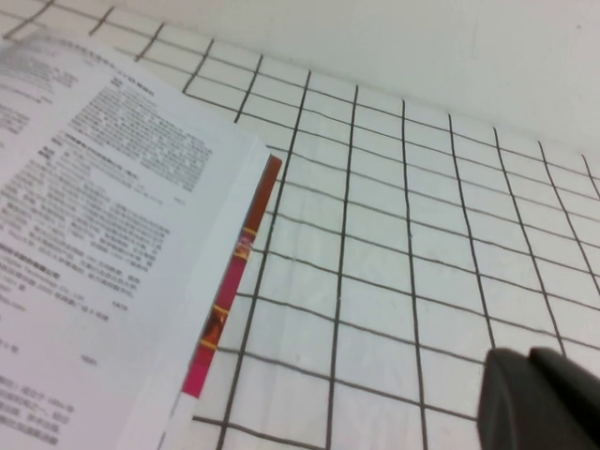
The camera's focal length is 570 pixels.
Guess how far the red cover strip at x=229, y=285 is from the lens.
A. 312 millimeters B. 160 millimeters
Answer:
A
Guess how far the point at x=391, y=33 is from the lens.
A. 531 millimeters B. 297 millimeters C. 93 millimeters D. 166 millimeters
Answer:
A
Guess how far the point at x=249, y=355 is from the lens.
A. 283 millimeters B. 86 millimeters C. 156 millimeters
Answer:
A
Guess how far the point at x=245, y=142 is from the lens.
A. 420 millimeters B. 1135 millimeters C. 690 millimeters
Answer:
A
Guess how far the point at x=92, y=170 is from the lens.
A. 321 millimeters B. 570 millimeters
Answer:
A
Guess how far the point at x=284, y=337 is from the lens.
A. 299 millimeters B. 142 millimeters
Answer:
A
